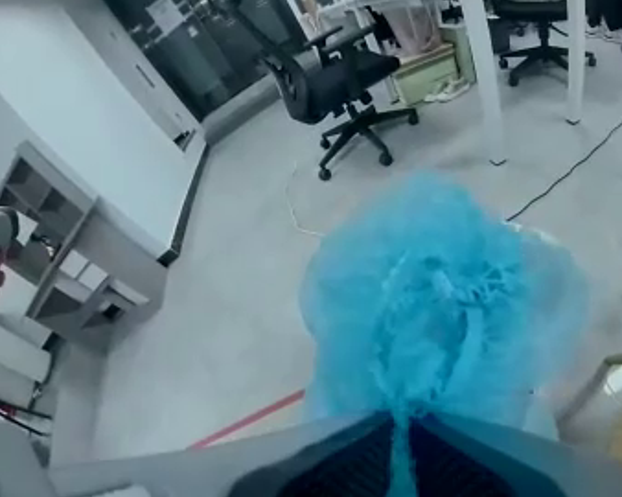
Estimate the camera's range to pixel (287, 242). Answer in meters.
1.45 m

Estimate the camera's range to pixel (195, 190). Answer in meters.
2.91 m

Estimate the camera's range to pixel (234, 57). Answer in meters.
3.59 m

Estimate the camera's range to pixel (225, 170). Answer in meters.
2.80 m

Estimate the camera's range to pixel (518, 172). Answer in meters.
0.90 m

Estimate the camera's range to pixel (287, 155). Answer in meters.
2.16 m

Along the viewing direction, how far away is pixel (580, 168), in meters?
0.74 m

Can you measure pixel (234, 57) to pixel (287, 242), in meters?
3.48 m

